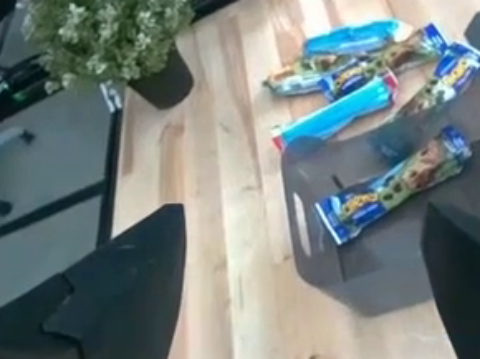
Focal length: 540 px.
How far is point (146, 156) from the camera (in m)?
0.653
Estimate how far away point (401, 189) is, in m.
0.439
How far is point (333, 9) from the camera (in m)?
0.656
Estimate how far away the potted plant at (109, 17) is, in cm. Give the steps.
Real size ~ 16.8 cm
Opposite edges: (23, 3), (181, 30)
Size in the image = sqrt((181 - 23)**2 + (30 - 3)**2) = 160 px
Depth = focal length * real size / size in the image = 540 * 16.8 / 160 = 56.7 cm
